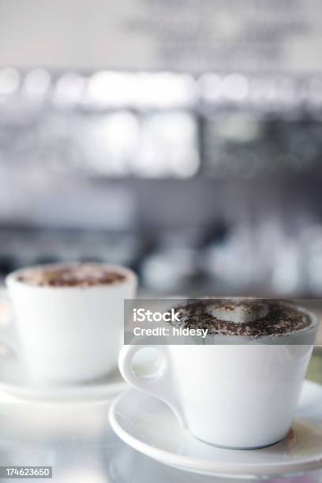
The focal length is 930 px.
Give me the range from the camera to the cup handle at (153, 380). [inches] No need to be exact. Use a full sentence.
From the lens, the cup handle at (153, 380) is about 21 inches away.

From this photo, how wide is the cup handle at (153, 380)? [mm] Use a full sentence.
Edge to edge, the cup handle at (153, 380) spans 24 millimetres.

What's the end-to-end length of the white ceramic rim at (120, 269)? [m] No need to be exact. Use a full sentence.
In the real world, the longest dimension of the white ceramic rim at (120, 269) is about 0.09 metres.

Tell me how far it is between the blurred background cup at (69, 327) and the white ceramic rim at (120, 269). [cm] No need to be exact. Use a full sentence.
Going straight from the blurred background cup at (69, 327) to the white ceramic rim at (120, 269) covers 8 centimetres.

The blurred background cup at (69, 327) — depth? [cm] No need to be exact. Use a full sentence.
In camera coordinates, the blurred background cup at (69, 327) has a depth of 63 centimetres.

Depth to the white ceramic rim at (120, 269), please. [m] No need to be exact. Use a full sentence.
Seen from the camera, the white ceramic rim at (120, 269) lies at a depth of 0.69 metres.

